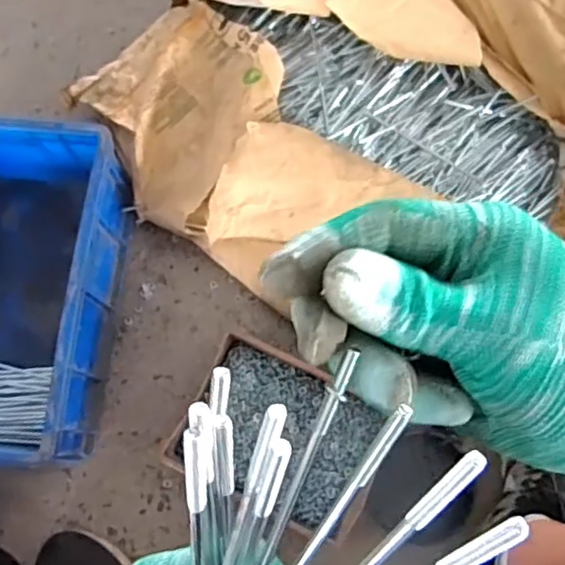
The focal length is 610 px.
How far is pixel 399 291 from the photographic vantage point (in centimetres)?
20.2

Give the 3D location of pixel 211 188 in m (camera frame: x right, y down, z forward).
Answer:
(-0.087, -0.120, 0.784)

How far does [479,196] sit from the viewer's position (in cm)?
82.5

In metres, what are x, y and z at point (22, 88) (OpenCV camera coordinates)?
(-0.382, -0.291, 0.939)

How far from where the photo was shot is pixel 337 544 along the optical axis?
680 mm

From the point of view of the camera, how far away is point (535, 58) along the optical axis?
788 millimetres

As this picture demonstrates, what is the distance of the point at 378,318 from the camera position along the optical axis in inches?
8.03

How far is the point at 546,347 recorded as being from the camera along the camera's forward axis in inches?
7.53

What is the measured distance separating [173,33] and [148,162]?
7.76 inches

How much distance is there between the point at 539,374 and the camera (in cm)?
19.1

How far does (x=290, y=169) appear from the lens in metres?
0.77

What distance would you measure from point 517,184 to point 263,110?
1.195 feet

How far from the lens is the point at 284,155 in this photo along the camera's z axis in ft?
2.51

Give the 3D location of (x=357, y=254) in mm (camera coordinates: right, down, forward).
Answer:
(26, -9, 201)

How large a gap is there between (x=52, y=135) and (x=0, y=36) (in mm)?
304
